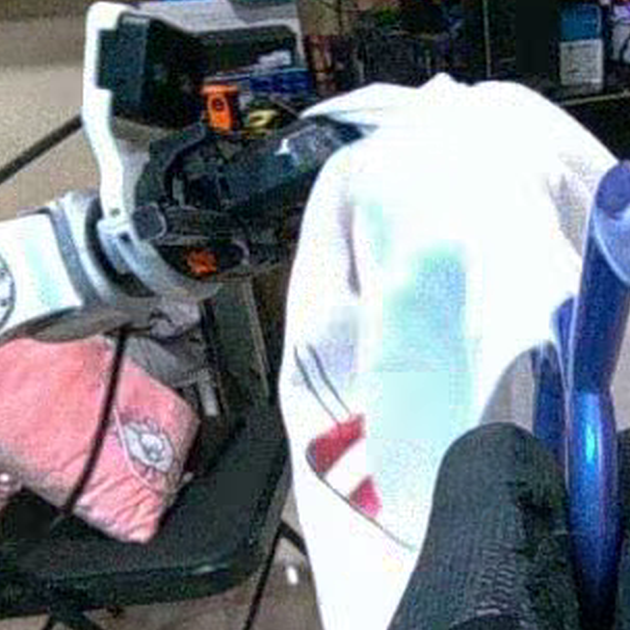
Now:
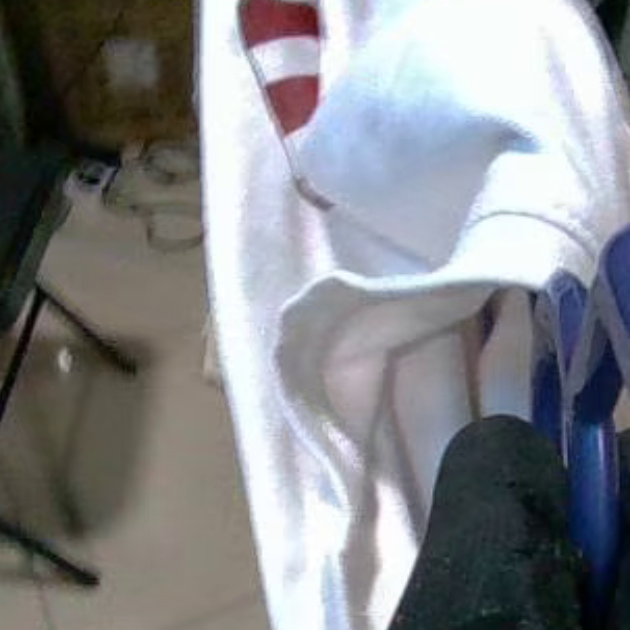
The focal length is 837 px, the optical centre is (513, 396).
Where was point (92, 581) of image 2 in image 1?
out of view
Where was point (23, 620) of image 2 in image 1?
out of view
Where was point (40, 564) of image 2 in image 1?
out of view
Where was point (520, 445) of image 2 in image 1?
on the gripper
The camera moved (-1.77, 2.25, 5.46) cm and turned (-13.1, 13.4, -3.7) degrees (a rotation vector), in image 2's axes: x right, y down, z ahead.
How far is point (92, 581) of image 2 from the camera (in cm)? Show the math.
Match in image 1: out of view, so can't triangulate
Depth ≈ 102.8 cm
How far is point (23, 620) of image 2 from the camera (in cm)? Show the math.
Match in image 1: out of view, so can't triangulate
Depth ≈ 98.6 cm
